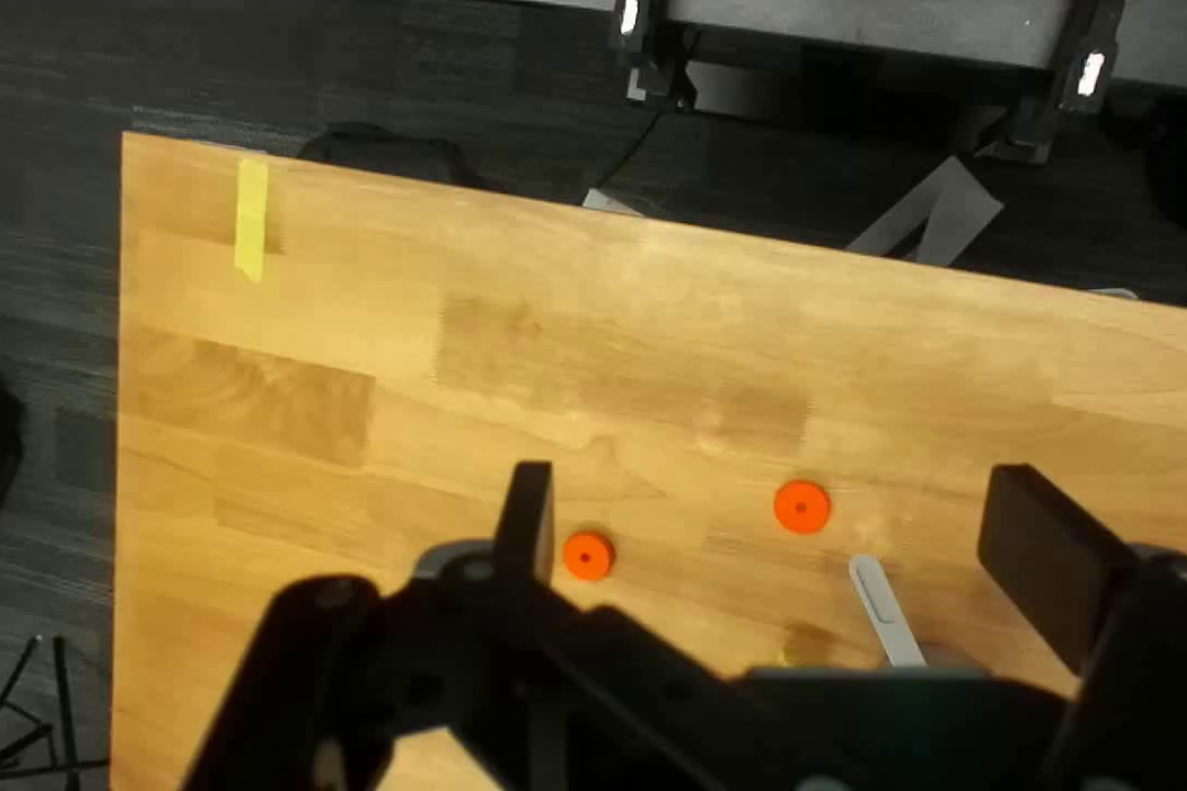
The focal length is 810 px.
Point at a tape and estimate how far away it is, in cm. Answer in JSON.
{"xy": [248, 243], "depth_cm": 60.9}
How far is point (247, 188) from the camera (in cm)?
60.1
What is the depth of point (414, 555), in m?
0.629
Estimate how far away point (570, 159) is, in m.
1.285
